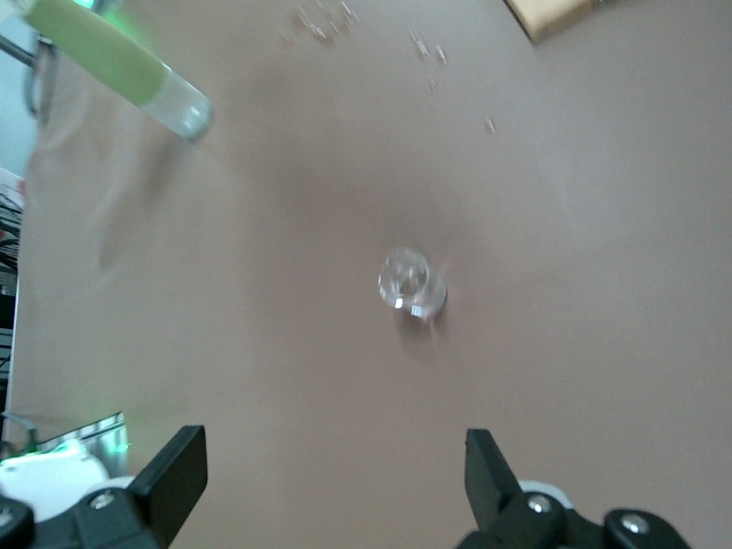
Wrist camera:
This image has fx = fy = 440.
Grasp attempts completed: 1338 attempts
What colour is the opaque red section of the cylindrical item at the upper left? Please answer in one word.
Green
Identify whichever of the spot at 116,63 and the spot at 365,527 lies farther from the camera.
The spot at 116,63.
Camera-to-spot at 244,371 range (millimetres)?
511 mm.
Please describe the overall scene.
A gripper with black fingers faces a plain brownish surface on which a small, clear, glass-like object rests. A light green cylindrical item with a translucent end enters at the upper left, and part of a tan object shows at the upper right. Cables and other equipment appear beyond the surface on the left.
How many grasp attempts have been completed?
A total of 1338 grasp attempts have been completed.
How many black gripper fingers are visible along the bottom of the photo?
Two black gripper fingers are visible.
